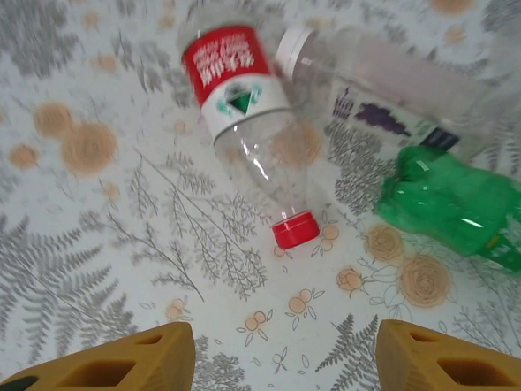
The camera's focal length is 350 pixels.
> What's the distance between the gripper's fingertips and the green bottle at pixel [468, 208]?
That's about 17.4 cm.
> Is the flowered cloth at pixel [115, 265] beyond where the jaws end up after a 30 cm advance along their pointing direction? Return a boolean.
False
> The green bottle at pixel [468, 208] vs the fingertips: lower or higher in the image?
In the image, the green bottle at pixel [468, 208] appears higher than the fingertips.
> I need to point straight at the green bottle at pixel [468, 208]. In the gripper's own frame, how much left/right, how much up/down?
The sideways and vertical offset from the gripper's axis to the green bottle at pixel [468, 208] is 11.6 cm right and 2.3 cm down.
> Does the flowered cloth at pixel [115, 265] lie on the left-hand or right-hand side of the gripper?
Should be left.
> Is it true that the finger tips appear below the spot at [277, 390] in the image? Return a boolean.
False.
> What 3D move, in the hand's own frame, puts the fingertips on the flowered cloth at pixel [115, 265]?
Move the gripper 13.3 cm left, 8.7 cm down and 15.7 cm forward.
